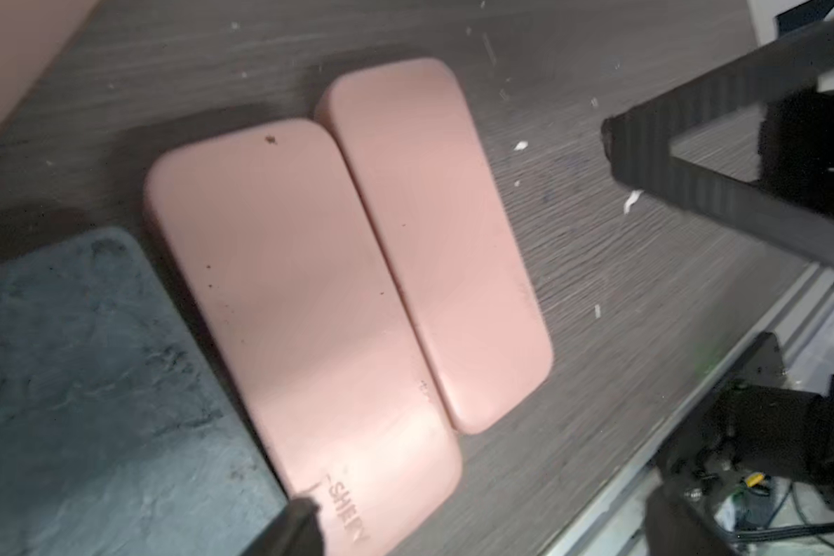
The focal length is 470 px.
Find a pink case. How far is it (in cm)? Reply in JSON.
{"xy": [393, 111], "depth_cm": 20.2}
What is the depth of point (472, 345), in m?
0.217
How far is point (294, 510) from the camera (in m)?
0.086
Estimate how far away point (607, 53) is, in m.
0.344
